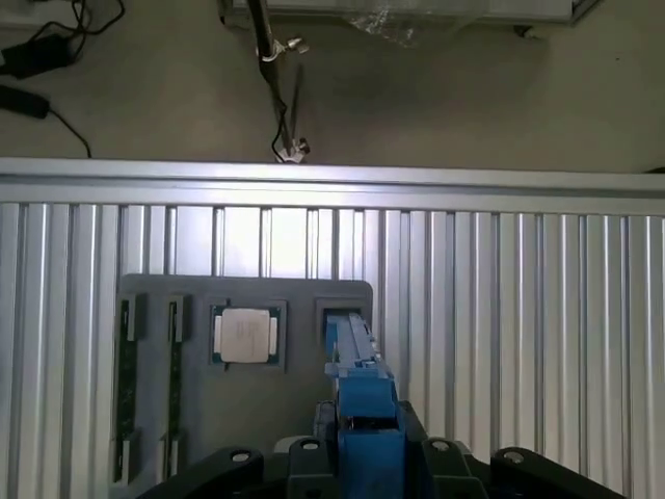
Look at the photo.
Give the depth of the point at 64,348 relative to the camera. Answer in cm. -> Roughly 33.2 centimetres
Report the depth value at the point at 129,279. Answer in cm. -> Roughly 32.7 centimetres
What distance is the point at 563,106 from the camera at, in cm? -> Roughly 124.6 centimetres
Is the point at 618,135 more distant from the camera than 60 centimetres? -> Yes
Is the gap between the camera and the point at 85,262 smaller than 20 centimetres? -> No
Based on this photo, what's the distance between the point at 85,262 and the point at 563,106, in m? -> Roughly 1.373 metres
